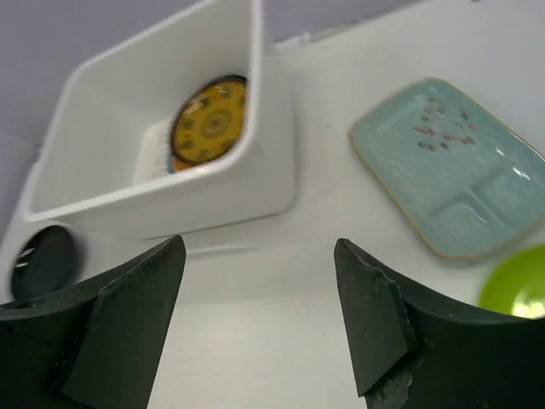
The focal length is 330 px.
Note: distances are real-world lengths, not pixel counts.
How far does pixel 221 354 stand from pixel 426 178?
314 millimetres

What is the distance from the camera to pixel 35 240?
25.67 inches

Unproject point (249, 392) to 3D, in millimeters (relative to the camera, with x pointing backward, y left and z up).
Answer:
(-371, 27, -205)

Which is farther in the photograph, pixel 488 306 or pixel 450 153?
pixel 450 153

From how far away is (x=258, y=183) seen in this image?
1.150 ft

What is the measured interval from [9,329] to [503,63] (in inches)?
19.82

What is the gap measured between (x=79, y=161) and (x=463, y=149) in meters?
0.52

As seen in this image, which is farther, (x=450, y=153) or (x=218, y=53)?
(x=218, y=53)

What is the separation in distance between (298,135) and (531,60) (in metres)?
0.29

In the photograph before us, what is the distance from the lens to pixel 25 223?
737 millimetres

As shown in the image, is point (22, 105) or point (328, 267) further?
point (22, 105)

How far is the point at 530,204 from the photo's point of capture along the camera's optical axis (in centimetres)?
30.5

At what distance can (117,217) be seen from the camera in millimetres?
422

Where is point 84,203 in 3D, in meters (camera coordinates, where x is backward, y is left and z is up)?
(-0.367, 0.208, 0.007)

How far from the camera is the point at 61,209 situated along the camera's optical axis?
0.38m

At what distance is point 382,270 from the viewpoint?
4.14 inches

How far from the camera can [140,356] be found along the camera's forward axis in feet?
0.34
